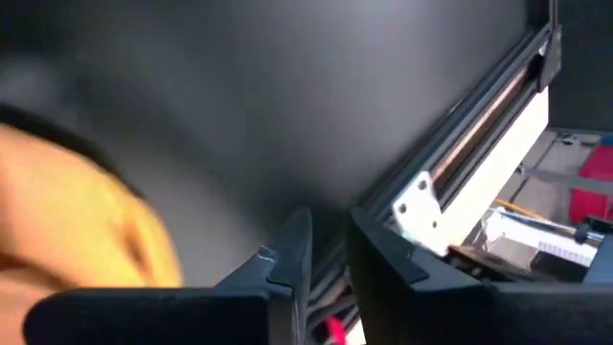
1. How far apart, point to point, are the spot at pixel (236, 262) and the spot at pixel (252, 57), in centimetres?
Around 12.7 centimetres.
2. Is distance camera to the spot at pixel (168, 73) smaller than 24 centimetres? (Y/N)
Y
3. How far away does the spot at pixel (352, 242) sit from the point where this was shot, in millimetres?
The depth is 94 millimetres.
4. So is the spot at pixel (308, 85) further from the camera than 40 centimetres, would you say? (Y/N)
N
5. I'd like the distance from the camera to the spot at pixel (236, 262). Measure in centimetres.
Approximately 20.3 centimetres.
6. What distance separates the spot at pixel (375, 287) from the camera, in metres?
0.077 metres.
